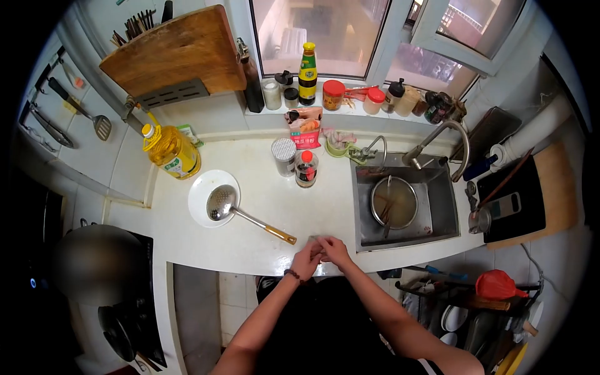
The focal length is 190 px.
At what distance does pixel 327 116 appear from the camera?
0.73 m

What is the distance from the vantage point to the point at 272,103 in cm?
67.6

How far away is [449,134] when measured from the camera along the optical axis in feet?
2.54

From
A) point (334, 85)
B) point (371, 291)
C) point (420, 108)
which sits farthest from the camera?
point (420, 108)

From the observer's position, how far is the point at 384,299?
377 millimetres

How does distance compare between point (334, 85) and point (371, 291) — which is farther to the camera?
point (334, 85)

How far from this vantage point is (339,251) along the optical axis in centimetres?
53.4

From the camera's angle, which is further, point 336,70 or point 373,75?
point 336,70

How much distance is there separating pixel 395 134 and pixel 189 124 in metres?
0.94

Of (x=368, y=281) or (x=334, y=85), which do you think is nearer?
(x=368, y=281)

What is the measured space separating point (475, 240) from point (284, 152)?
3.516ft

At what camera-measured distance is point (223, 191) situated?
2.332 ft

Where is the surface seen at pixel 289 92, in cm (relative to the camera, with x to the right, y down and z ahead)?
(-5.8, -34.0, 66.4)

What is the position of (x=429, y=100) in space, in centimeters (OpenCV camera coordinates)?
(50.7, -33.6, 60.6)

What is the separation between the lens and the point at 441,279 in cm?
99.6

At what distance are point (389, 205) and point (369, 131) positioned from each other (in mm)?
382

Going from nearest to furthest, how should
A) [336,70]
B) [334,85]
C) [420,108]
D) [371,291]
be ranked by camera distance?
1. [371,291]
2. [334,85]
3. [420,108]
4. [336,70]

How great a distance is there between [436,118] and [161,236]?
1378 mm

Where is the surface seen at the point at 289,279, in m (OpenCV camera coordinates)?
(-0.040, 0.255, 0.461)

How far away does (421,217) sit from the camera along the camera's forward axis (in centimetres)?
93.5

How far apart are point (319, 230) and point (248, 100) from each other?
0.56m

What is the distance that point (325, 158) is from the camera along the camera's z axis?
2.698ft

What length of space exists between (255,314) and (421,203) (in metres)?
1.01
